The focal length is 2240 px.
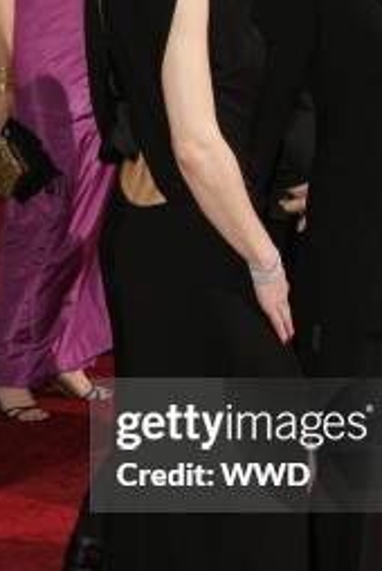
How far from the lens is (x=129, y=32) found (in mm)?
3215

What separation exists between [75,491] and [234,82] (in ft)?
6.21

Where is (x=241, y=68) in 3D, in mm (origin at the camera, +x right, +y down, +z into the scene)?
(75, -320, 3290)

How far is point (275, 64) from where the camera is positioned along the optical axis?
3387mm

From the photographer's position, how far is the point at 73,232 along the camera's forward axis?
18.1 ft

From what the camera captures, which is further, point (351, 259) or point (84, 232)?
point (84, 232)

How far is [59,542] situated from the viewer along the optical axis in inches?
184

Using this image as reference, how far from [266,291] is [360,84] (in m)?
0.36

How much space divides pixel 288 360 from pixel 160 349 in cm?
19

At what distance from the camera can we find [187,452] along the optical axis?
11.0 ft

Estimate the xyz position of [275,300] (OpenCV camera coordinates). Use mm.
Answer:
(123, 21, 3260)

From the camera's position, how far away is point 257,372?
3.29 m

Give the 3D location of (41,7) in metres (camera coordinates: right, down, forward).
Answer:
(-0.36, -0.67, 5.40)

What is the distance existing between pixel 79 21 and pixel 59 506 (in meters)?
1.24

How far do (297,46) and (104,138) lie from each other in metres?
0.32

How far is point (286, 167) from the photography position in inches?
140

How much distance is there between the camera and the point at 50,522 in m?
4.81

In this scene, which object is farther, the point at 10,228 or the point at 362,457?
the point at 10,228

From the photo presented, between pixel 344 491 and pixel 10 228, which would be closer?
pixel 344 491

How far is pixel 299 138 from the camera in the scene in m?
3.51

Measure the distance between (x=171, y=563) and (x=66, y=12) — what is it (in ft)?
7.81
